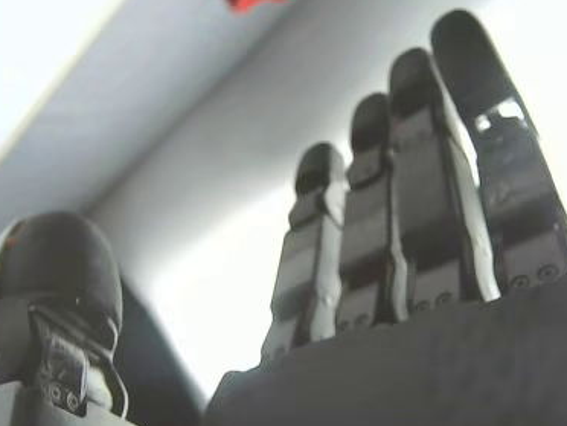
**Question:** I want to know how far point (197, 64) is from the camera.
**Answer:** 37.2cm

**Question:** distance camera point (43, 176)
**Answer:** 38.8cm

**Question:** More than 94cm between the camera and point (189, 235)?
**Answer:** Nope

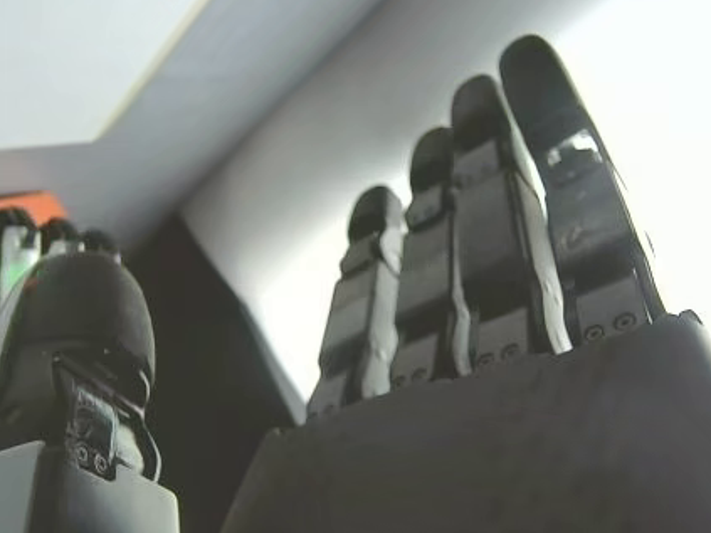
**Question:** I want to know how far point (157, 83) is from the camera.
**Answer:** 31.6cm

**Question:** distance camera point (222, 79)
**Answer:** 36.1cm

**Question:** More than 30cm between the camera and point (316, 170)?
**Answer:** Yep

